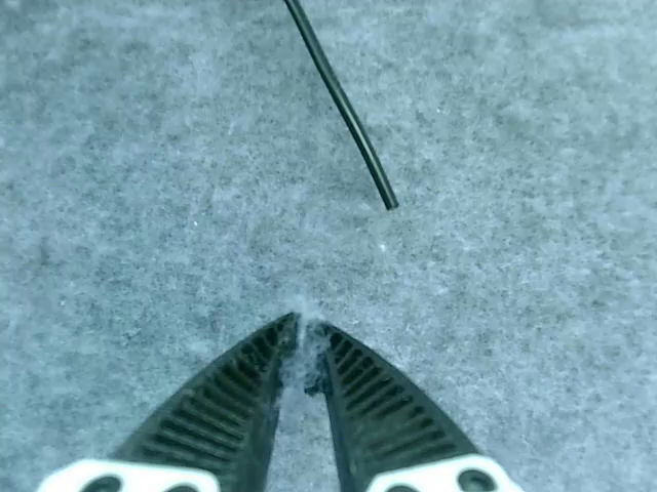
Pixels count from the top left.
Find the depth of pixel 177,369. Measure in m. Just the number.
0.146
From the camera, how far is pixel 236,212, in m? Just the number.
0.153
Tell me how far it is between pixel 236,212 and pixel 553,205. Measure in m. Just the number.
0.104
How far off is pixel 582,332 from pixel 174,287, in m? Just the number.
0.131
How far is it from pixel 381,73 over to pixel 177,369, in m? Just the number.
0.119
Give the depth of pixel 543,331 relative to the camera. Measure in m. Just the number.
0.147
